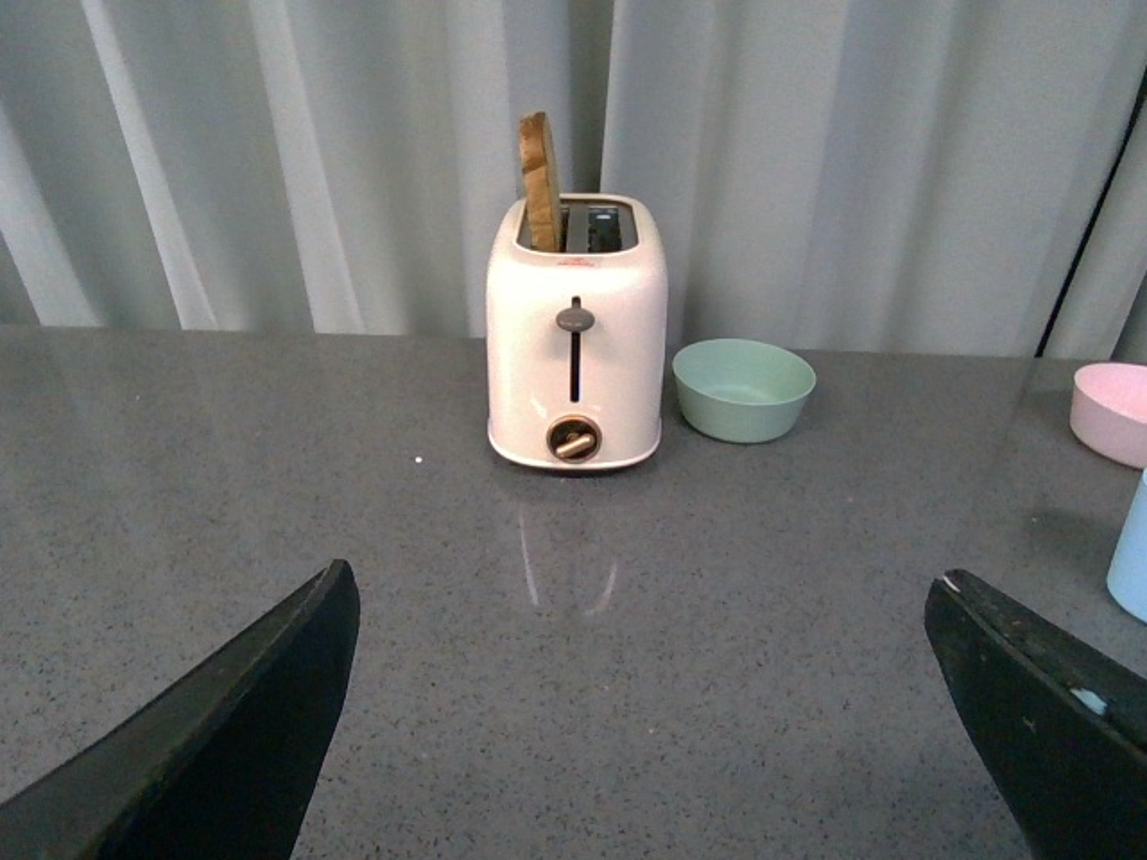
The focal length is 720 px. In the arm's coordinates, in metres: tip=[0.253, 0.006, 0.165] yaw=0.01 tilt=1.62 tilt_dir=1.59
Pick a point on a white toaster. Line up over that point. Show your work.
White toaster: pixel (577, 343)
Spot straight below the gripper: below the image
Gap right in the image ≈ -0.003 m
Gap up in the image ≈ 0.366 m
Image right, in the arm's axes = (cos(yaw), sin(yaw)) = (cos(0.01), sin(0.01)) = (1.000, 0.010)
Image up, in the arm's axes = (-sin(yaw), cos(yaw)) = (-0.010, 1.000)
Move = gap right × image right + gap up × image up = -0.003 × (1.000, 0.010) + 0.366 × (-0.010, 1.000) = (-0.007, 0.366) m
Target = tip + move = (0.253, 0.006) + (-0.007, 0.366) = (0.246, 0.372) m
Length of the move = √((-0.007)² + 0.366²) = 0.366 m
Lined up already (within 0.02 m)? 0.366 ≥ 0.02, so no
